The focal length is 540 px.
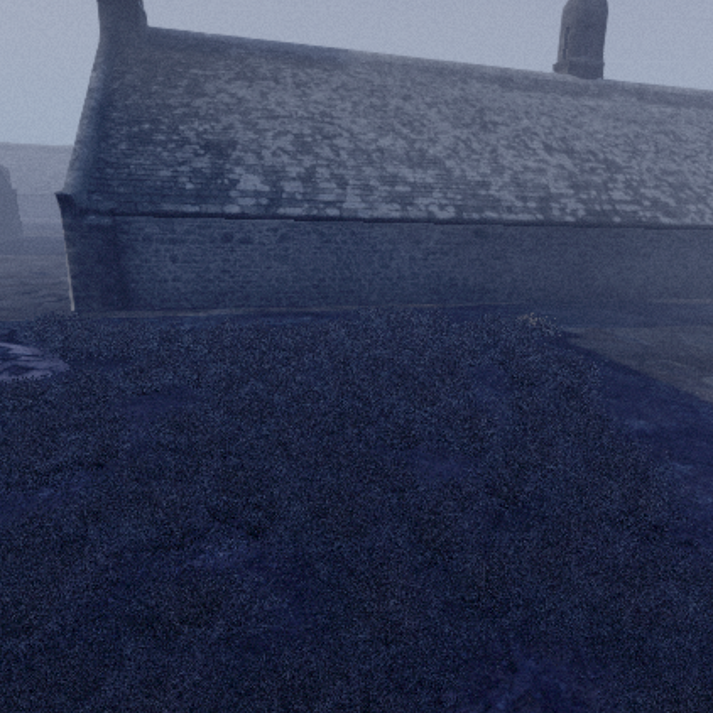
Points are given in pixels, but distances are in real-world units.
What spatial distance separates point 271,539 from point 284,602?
95 cm

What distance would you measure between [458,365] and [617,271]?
13.1 meters

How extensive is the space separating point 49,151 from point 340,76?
6916 cm

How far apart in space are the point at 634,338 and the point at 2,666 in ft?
48.1

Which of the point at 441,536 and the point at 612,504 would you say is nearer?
the point at 441,536

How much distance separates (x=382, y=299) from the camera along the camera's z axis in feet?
60.7

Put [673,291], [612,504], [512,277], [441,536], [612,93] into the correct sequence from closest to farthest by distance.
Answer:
[441,536]
[612,504]
[512,277]
[673,291]
[612,93]

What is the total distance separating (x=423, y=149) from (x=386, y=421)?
581 inches

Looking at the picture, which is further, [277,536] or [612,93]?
[612,93]

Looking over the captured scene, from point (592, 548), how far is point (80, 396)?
25.3 feet

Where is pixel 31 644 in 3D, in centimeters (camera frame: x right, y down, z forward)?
(-220, 197, 385)

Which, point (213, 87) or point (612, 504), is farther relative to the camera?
point (213, 87)

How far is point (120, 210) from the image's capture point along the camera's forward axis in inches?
636

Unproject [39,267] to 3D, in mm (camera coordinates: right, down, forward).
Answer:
(-14164, -3970, 25942)

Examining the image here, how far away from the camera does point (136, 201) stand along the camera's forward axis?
53.9ft

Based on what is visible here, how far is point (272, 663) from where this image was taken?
145 inches

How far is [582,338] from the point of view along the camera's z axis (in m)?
14.1

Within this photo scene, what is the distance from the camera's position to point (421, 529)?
5229 millimetres

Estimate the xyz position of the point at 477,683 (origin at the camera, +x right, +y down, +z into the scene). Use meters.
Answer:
(0.86, 2.32, 3.71)

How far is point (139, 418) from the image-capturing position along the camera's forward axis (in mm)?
8159

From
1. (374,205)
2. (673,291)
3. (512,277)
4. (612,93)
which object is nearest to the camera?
(374,205)

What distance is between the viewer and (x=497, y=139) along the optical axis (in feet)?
68.0

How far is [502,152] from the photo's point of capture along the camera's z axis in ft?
66.6
